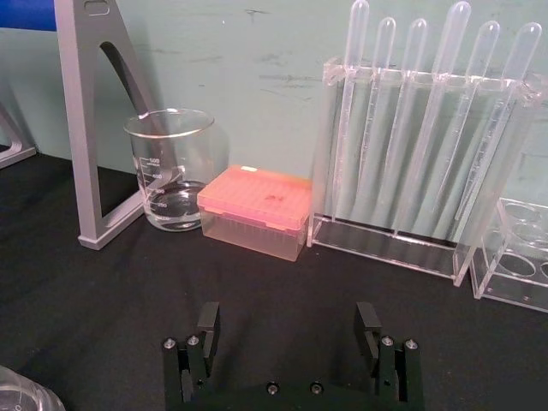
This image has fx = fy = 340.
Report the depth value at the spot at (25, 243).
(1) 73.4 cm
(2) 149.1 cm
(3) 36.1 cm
3
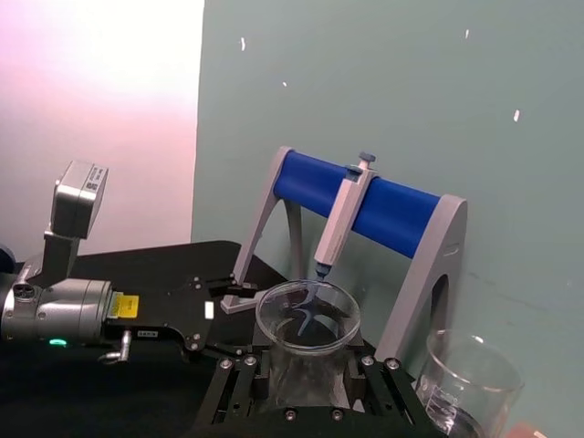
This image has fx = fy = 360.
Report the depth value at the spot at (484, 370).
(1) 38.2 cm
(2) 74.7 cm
1
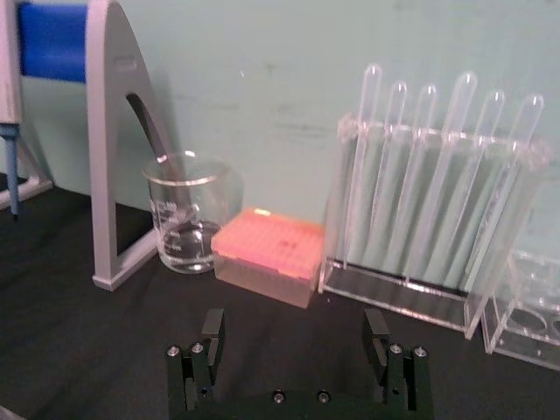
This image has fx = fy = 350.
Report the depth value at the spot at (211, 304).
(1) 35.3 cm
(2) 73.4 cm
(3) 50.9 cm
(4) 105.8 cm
1
